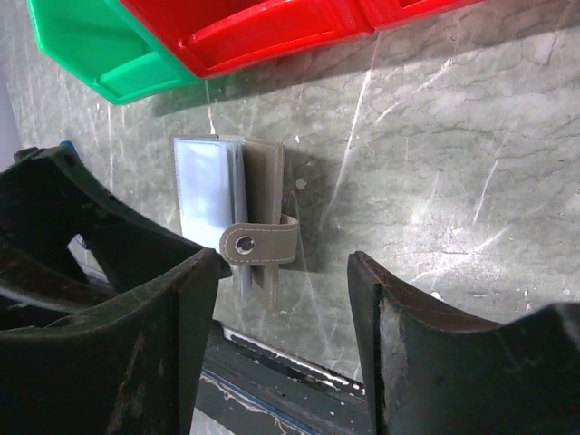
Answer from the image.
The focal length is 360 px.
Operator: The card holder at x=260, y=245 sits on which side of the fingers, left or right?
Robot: left
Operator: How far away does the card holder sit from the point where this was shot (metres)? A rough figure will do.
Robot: 0.19
